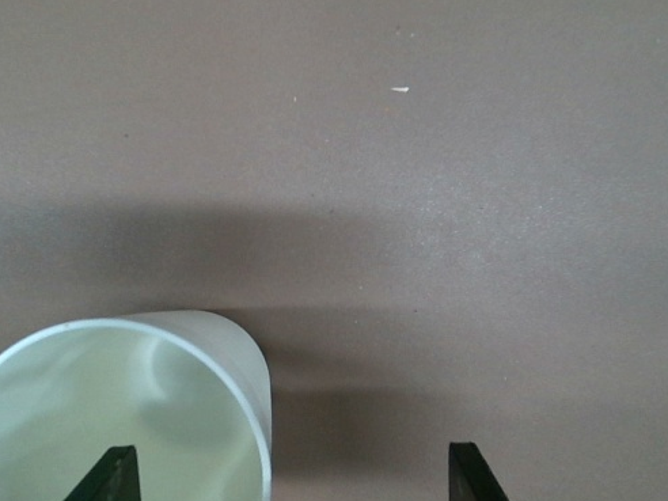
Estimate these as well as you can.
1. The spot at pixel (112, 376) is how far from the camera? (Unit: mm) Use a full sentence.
Relative to the camera, the spot at pixel (112, 376) sits at a depth of 185 millimeters.
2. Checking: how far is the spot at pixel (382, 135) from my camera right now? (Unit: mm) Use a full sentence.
The estimated depth of the spot at pixel (382, 135) from the camera is 196 millimeters.
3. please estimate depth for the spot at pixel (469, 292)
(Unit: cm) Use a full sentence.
Looking through the camera, the spot at pixel (469, 292) is about 19.8 centimeters away.
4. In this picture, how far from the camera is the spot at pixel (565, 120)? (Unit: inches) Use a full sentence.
Along the camera's viewing axis, the spot at pixel (565, 120) is 7.7 inches out.
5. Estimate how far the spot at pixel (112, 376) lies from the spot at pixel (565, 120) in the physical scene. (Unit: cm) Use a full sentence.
Taking depth into account, the spot at pixel (565, 120) and the spot at pixel (112, 376) are 19.0 centimeters apart.
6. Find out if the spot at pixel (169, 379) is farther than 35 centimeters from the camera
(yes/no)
No.
